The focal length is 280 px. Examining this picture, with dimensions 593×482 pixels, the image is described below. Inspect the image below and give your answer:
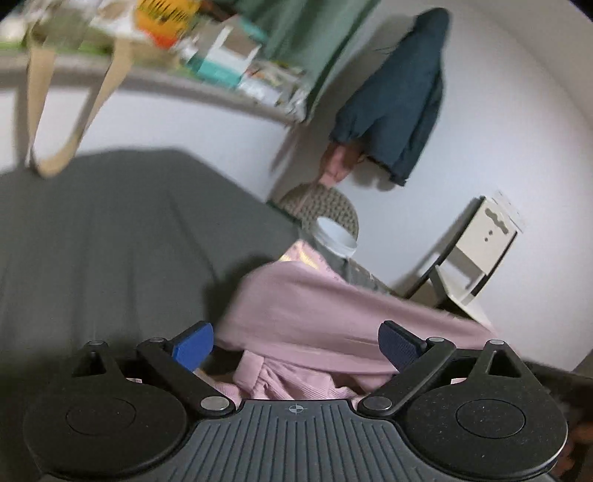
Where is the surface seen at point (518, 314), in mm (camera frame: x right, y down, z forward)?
(1596, 420, 1441)

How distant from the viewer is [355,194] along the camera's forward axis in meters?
1.579

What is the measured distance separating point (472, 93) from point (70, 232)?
179.6 centimetres

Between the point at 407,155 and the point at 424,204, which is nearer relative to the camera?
the point at 407,155

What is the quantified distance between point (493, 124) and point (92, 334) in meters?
1.841

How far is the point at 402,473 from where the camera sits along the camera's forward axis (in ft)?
0.120

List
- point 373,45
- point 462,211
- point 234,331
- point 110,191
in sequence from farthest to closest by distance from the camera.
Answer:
point 462,211, point 373,45, point 110,191, point 234,331

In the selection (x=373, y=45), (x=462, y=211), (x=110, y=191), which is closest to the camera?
(x=110, y=191)

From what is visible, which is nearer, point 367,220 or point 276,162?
point 276,162

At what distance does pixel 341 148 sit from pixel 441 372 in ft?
4.066

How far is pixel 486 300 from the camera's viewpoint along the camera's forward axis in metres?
1.494

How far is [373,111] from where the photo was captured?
0.906 m

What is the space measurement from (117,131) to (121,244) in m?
0.245

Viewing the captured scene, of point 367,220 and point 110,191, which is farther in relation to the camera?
point 367,220

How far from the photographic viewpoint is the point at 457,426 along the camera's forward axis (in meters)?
0.045

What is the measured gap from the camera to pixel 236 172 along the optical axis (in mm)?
981

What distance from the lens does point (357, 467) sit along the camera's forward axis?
0.040 m

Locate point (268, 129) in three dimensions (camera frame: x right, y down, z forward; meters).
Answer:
(-0.102, -0.475, 0.950)

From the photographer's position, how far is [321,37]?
85.1 centimetres

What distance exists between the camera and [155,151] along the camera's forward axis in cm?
45.2

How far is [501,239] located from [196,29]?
1.796 meters

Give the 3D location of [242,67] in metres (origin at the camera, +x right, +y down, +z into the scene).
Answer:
(-0.147, -0.526, 0.625)

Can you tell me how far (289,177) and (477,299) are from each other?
1410 millimetres
